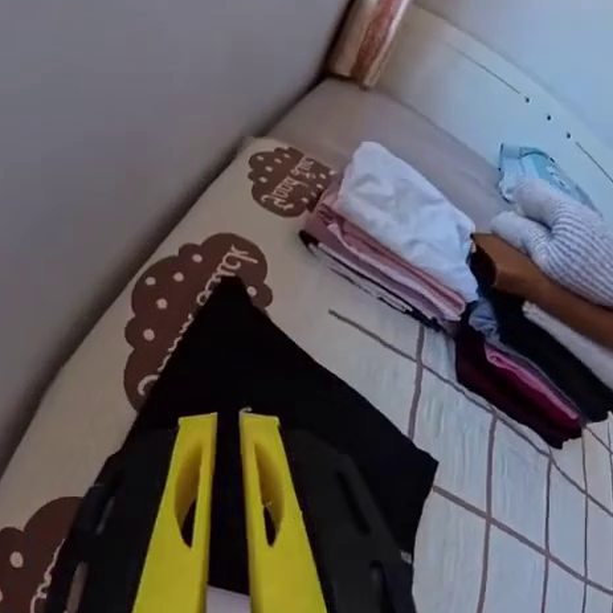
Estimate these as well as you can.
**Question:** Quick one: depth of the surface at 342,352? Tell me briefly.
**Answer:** 763 millimetres, roughly.

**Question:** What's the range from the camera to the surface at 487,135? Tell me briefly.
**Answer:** It's 2360 millimetres away.

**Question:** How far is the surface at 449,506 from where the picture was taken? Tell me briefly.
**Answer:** Roughly 650 millimetres.

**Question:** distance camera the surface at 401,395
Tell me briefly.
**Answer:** 760 millimetres, roughly.

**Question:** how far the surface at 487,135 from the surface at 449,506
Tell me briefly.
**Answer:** Around 2503 millimetres.

